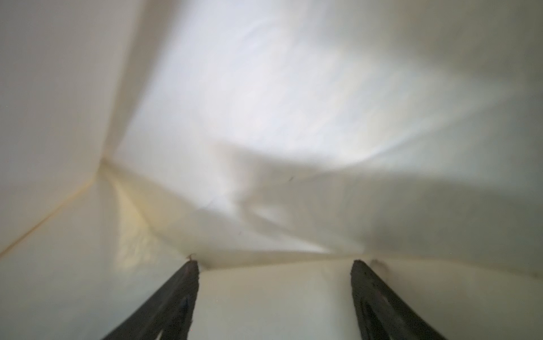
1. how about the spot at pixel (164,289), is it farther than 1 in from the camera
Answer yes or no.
Yes.
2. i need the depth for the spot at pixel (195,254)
6.7 in.
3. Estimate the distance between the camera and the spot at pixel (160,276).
7.4 in.
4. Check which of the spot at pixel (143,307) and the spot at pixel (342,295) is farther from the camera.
The spot at pixel (342,295).
